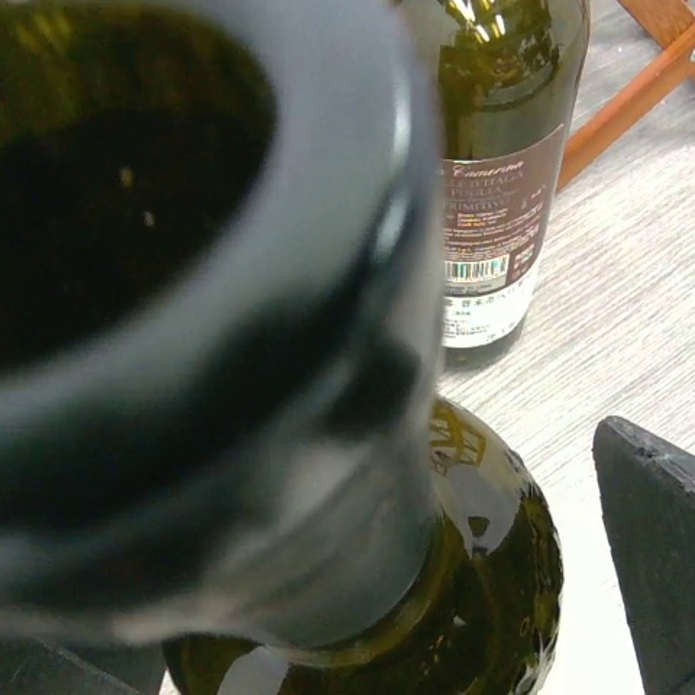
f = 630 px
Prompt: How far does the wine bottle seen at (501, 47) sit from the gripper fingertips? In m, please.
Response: ~0.105 m.

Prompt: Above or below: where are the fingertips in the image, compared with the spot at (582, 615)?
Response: Above.

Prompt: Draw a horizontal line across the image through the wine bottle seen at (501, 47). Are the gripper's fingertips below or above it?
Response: Below.

